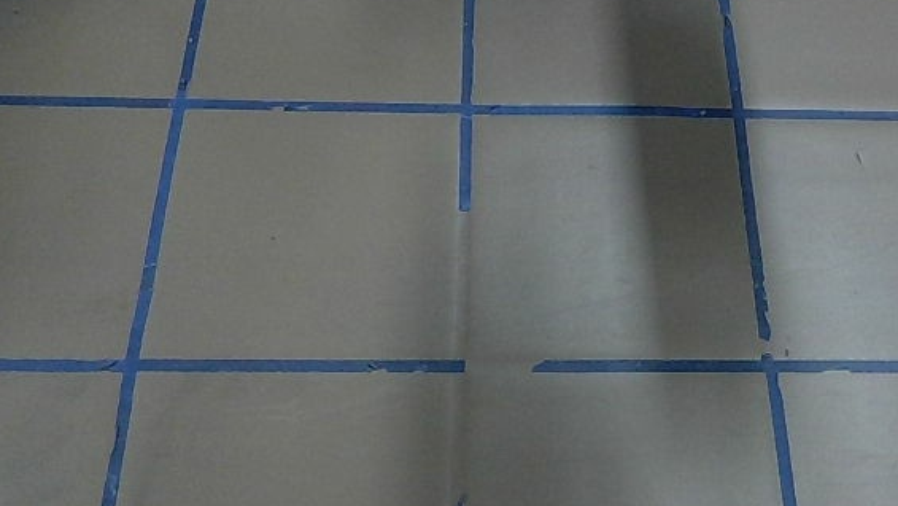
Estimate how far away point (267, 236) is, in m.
0.902
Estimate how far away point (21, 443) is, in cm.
80.4
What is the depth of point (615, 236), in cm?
91.1
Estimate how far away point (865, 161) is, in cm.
95.8
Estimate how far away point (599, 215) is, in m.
0.919
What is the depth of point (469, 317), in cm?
87.0
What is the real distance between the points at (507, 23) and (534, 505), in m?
0.442
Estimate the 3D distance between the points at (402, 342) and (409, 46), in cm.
28.4
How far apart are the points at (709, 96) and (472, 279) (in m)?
0.275
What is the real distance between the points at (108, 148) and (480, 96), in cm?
31.8
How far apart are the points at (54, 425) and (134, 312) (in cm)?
10.1
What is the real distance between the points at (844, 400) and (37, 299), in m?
0.631
